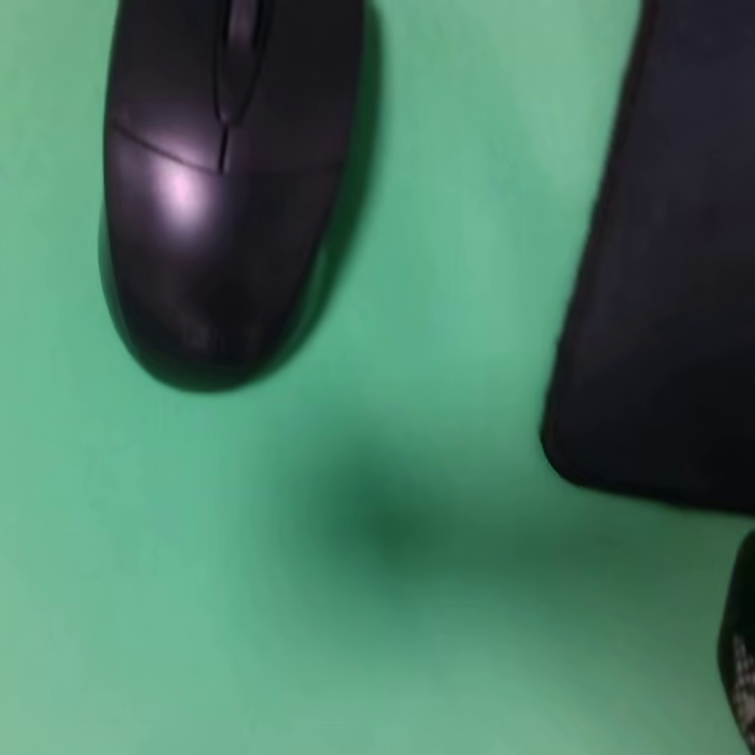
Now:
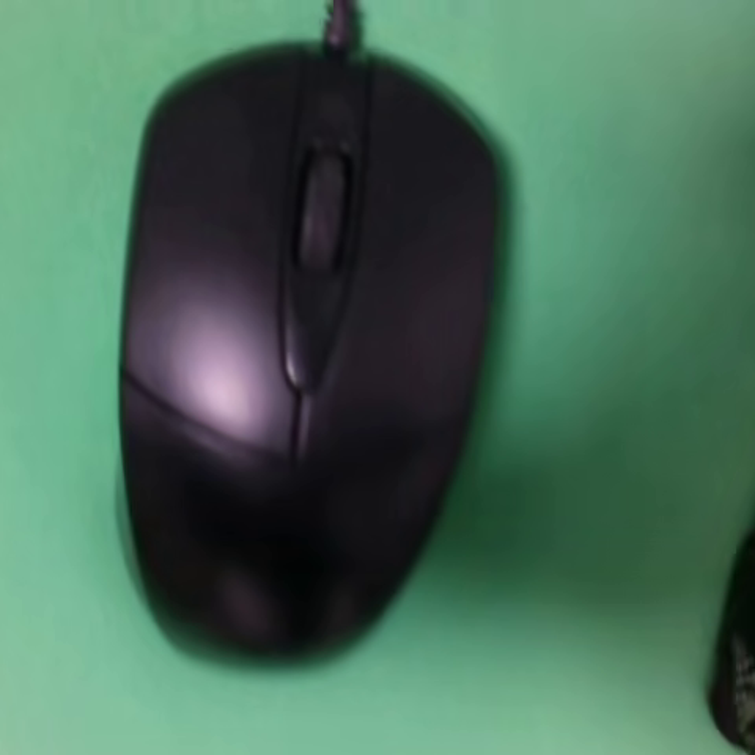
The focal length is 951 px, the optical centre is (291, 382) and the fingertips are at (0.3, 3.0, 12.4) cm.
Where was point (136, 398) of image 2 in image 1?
[115, 137]
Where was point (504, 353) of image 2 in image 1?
[378, 161]
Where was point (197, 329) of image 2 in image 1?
[158, 88]
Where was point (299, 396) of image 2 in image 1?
[226, 129]
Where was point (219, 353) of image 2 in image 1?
[173, 102]
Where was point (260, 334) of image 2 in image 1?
[200, 90]
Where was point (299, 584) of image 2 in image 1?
[227, 279]
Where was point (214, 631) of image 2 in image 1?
[168, 327]
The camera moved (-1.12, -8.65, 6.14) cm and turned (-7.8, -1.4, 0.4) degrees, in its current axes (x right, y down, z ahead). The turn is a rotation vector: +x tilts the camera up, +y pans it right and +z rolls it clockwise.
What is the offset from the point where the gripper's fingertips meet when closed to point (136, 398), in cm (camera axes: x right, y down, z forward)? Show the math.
Same point in image 1: (115, 137)
Lens distortion: small
With the camera's turn undone = (115, 137) rotated by (7.8, 1.4, -0.4) degrees = (129, -4)
Parallax in y = -4 − 398 = -402 px
Pixels from centre = -4 − 382 = -386 px
Depth = (focal length × move down − pixels from centre × move ahead) / parallax = (951 × (-8.65) − (-386) × 6.14) / (-402) = (-8226.15 − (-2370.04)) / (-402) = -5856.11 / (-402) = 14.6 cm
Right of the camera = (x − centre x) × depth / focal length = (136 − 291) × 14.6 / 951 = -2.4 cm
Down from the camera = (y − centre y) × depth / focal length = (398 − 382) × 14.6 / 951 = 0.2 cm
Offset = (right, down, depth) − fingertips = (-2.4, 0.2, 14.6) − (0.3, 3.0, 12.4) = (-2.7, -2.8, 2.2) cm
Would the fingertips close on that exact spot? no
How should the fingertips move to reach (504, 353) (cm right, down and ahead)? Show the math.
Same point in image 1: (378, 161)
Lens distortion: small
With the camera's turn undone = (378, 161) rotated by (7.8, 1.4, -0.4) degrees = (404, 18)
Parallax in y = 18 − 353 = -335 px
Pixels from centre = 18 − 382 = -364 px
Depth = (focal length × move down − pixels from centre × move ahead) / parallax = (951 × (-8.65) − (-364) × 6.14) / (-335) = (-8226.15 − (-2234.96)) / (-335) = -5991.19 / (-335) = 17.9 cm
Right of the camera = (x − centre x) × depth / focal length = (504 − 291) × 17.9 / 951 = 4.0 cm
Down from the camera = (y − centre y) × depth / focal length = (353 − 382) × 17.9 / 951 = -0.5 cm
Offset = (right, down, depth) − fingertips = (4.0, -0.5, 17.9) − (0.3, 3.0, 12.4) = (3.7, -3.5, 5.5) cm
Would the fingertips close on that exact spot? no
